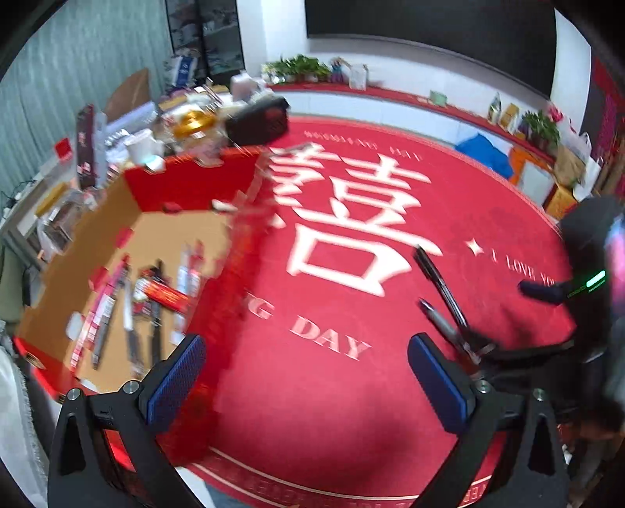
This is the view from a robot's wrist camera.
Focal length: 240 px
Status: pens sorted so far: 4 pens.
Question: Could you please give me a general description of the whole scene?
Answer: A gripper is held over a table covered by a large mat with white Chinese characters, with black pens lying on it and another gripper at the right. To the left is an open box holding several pens, with a cluttered pile of items behind it. In the background there are plants, a dark screen and a curtain.

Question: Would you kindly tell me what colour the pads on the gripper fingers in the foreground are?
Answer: Dark blue

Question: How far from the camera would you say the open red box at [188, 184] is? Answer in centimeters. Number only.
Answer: 28

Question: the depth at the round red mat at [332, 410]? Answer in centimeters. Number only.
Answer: 16

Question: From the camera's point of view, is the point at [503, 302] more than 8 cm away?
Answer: yes

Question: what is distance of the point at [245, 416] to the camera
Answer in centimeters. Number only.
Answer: 16

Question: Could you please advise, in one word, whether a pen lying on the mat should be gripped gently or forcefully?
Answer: Gently

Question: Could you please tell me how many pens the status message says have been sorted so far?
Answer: The status message says that 4 pens have been sorted so far.

